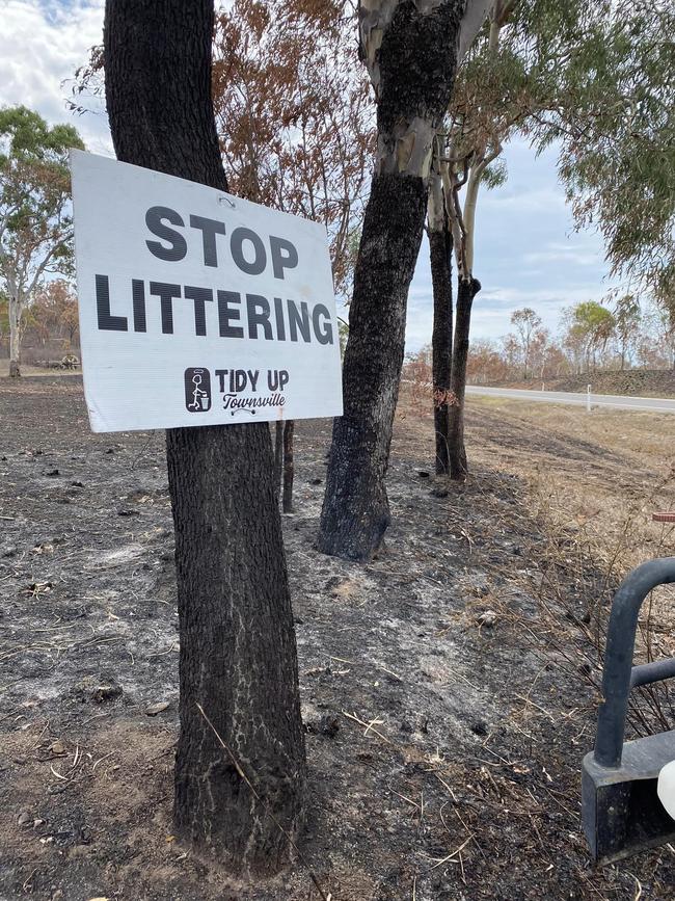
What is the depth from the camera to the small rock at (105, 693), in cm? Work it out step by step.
Edges: (92, 695), (122, 690)
Actual span across the view ~ 11.6 cm
Apparent span = sqrt((122 - 92)**2 + (695 - 690)**2) = 30 px
Focal length ~ 580 px
Depth = focal length * actual span / apparent span = 580 * 11.6 / 30 = 224.3 cm
